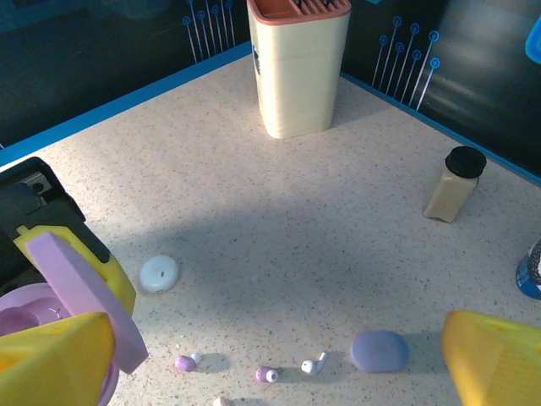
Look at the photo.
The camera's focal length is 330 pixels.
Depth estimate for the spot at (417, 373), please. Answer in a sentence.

The distance between the lens and the spot at (417, 373) is 14 in.

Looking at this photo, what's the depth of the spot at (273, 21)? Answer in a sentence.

The camera sees the spot at (273, 21) at a depth of 17 in.

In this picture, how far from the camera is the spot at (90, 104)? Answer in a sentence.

Measured from the camera, the spot at (90, 104) is 27 in away.

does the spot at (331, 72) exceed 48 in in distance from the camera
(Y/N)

N

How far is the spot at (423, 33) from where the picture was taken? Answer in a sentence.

The image puts the spot at (423, 33) at a depth of 22 in.

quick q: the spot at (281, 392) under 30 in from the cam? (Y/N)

Y

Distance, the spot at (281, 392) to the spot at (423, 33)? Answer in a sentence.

Going straight from the spot at (281, 392) to the spot at (423, 33) covers 23 in.

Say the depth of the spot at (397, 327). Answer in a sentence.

The estimated depth of the spot at (397, 327) from the camera is 15 in.

